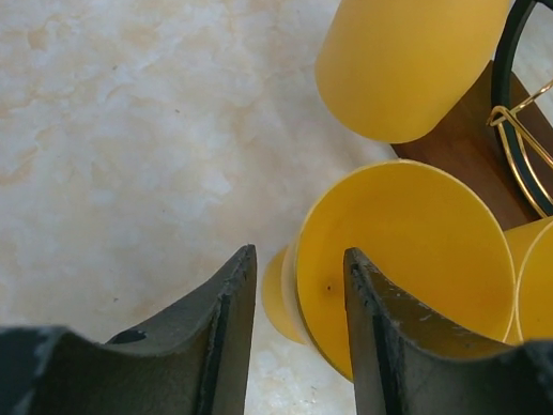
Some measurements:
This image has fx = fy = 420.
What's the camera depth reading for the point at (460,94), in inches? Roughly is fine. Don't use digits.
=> eight inches
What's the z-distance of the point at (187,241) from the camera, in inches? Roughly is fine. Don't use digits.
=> twelve inches
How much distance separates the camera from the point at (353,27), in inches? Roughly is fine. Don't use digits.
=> seven inches
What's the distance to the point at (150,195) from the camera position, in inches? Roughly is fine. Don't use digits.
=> twelve inches
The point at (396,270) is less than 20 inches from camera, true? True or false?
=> true
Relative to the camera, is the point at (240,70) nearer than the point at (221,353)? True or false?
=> false
